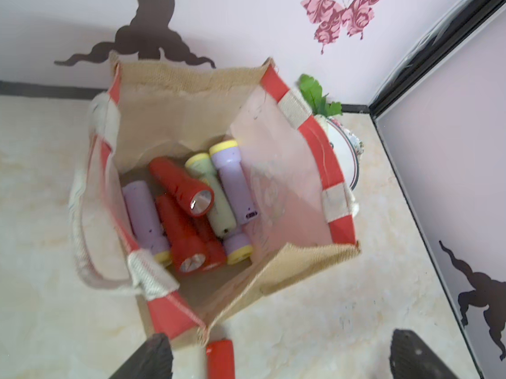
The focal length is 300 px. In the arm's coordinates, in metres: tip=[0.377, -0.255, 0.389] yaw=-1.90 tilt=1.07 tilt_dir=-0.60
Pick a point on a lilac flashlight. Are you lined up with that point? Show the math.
Lilac flashlight: at (225, 153)
Going straight down, the gripper lands at: (152, 371)
Offset right in the image ≈ 0.042 m
Offset up in the image ≈ 0.269 m
Image right, in the arm's axes = (cos(yaw), sin(yaw)) = (cos(-1.90), sin(-1.90)) = (-0.323, -0.946)
Image up, in the arm's axes = (-sin(yaw), cos(yaw)) = (0.946, -0.323)
Move = offset right · image right + offset up · image up = 0.042 · (-0.323, -0.946) + 0.269 · (0.946, -0.323) = (0.241, -0.127) m
Target = tip + move = (0.377, -0.255) + (0.241, -0.127) = (0.618, -0.382) m
Distance to move = √(0.241² + (-0.127)²) = 0.272 m
Lined up (within 0.02 m)? 0.272 ≥ 0.02, so no
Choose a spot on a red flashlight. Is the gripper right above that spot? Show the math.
Red flashlight: at (186, 244)
Going straight down, the gripper lands at: (152, 371)
Offset right in the image ≈ 0.009 m
Offset up in the image ≈ 0.137 m
Image right, in the arm's axes = (cos(yaw), sin(yaw)) = (cos(-1.90), sin(-1.90)) = (-0.323, -0.946)
Image up, in the arm's axes = (-sin(yaw), cos(yaw)) = (0.946, -0.323)
Move = offset right · image right + offset up · image up = 0.009 · (-0.323, -0.946) + 0.137 · (0.946, -0.323) = (0.127, -0.053) m
Target = tip + move = (0.377, -0.255) + (0.127, -0.053) = (0.504, -0.308) m
Distance to move = √(0.127² + (-0.053)²) = 0.138 m
Lined up (within 0.02 m)? 0.138 ≥ 0.02, so no
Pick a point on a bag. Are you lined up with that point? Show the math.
Bag: at (168, 110)
Going straight down, the gripper lands at: (152, 371)
Offset right in the image ≈ -0.050 m, after correcting for the viewing angle (in raw pixels, the point is right of the landing spot)
Offset up in the image ≈ 0.238 m
Image right, in the arm's axes = (cos(yaw), sin(yaw)) = (cos(-1.90), sin(-1.90)) = (-0.323, -0.946)
Image up, in the arm's axes = (-sin(yaw), cos(yaw)) = (0.946, -0.323)
Move = offset right · image right + offset up · image up = -0.050 · (-0.323, -0.946) + 0.238 · (0.946, -0.323) = (0.241, -0.030) m
Target = tip + move = (0.377, -0.255) + (0.241, -0.030) = (0.618, -0.285) m
Distance to move = √(0.241² + (-0.030)²) = 0.243 m
Lined up (within 0.02 m)? 0.243 ≥ 0.02, so no
